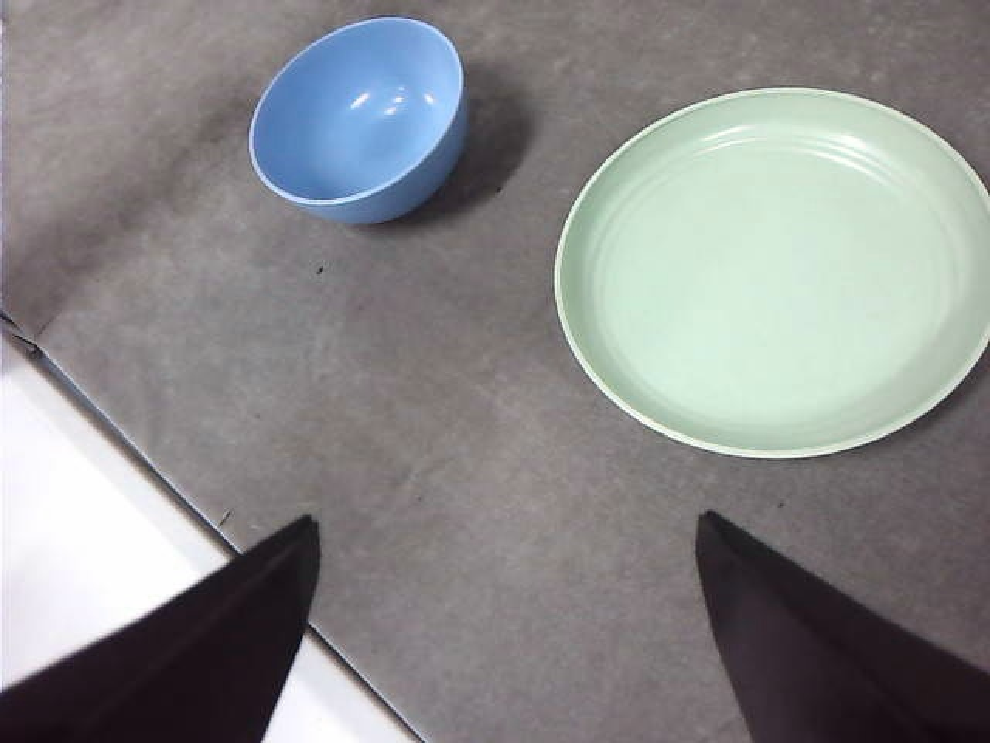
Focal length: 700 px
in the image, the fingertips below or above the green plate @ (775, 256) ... below
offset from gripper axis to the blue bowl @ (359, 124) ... left 9.9 centimeters, then up 5.5 centimeters
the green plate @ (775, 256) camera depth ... 35.5 centimeters
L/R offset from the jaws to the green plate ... right 13.6 centimeters
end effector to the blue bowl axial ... 39.1 centimeters
